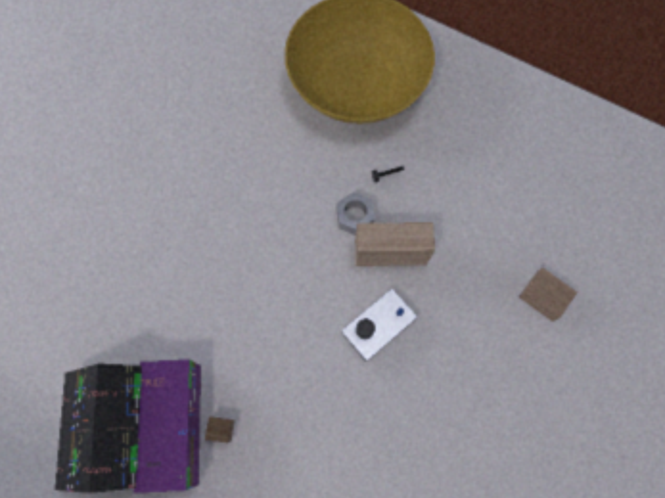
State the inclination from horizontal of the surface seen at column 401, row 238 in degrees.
0 deg
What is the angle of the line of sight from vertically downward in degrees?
19 deg
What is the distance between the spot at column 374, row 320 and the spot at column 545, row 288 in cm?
17.9 centimeters
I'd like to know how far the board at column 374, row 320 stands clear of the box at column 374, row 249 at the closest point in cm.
2.9 centimeters
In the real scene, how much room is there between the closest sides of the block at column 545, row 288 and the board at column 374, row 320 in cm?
11.3 centimeters
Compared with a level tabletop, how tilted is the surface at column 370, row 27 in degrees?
47 deg
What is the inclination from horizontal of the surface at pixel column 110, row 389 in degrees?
45 deg
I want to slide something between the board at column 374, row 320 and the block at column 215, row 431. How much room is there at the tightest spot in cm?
13.7 centimeters
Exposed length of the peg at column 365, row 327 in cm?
1.2 centimeters
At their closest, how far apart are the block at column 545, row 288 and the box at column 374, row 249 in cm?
10.2 centimeters
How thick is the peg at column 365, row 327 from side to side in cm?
2.0 centimeters
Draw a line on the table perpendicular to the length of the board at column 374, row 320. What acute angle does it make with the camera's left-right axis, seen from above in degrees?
49 deg
